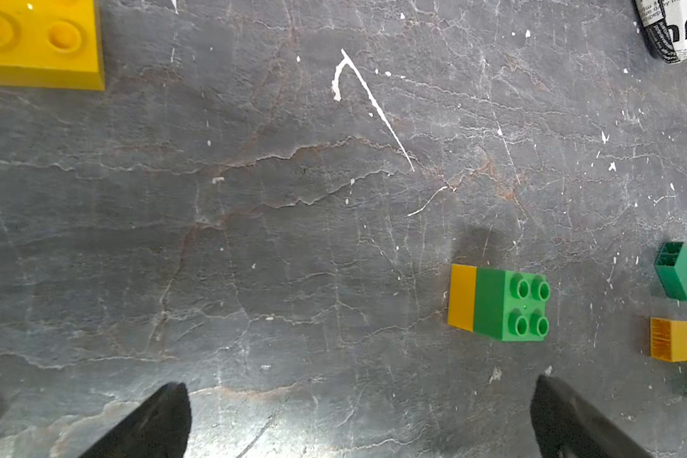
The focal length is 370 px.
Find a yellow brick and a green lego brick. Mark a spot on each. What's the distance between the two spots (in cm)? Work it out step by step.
Yellow brick: pixel (27, 12), depth ≈ 10.9 cm
Green lego brick: pixel (511, 318), depth ≈ 17.4 cm
Difference across the image ≈ 20.1 cm
Depth difference = 17.4 - 10.9 = 6.5 cm
Total distance = √(difference across the image² + depth difference²) = √(20.1² + 6.5²) = 21.1 cm
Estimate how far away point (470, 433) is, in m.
0.21
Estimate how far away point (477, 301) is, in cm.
18.9
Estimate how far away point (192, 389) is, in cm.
14.1
